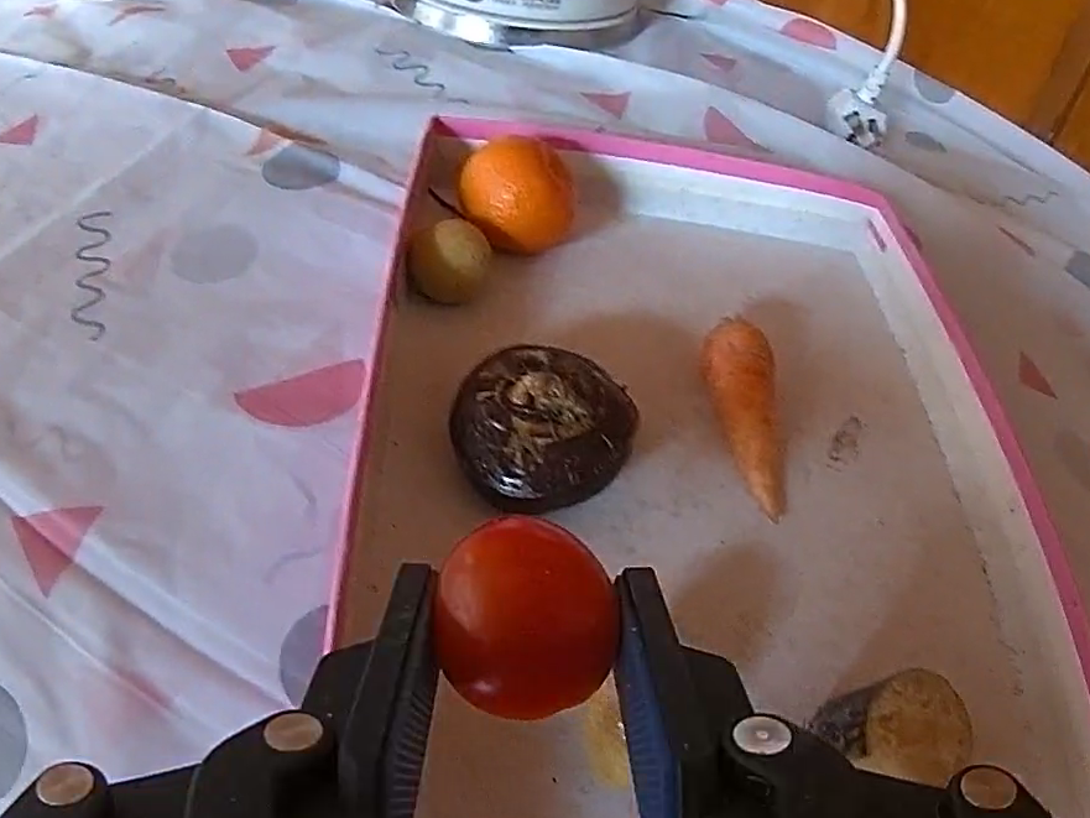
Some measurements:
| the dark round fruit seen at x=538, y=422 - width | 4.4 centimetres |
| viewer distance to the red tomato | 10.2 centimetres |
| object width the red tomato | 2.6 centimetres |
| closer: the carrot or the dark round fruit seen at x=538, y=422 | the dark round fruit |
